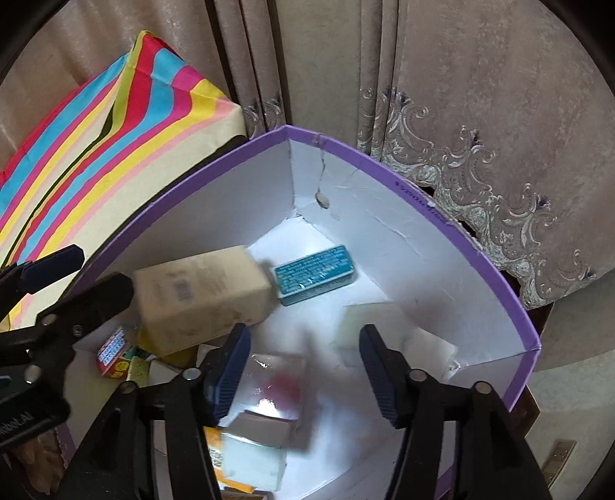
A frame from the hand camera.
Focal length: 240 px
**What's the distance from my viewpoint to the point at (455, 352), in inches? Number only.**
5.9

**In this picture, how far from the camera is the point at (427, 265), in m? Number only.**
0.153

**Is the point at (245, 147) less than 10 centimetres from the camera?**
No.

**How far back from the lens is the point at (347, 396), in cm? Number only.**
18.1

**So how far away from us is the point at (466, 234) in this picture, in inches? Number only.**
4.4

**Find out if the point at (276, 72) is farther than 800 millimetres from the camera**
No.

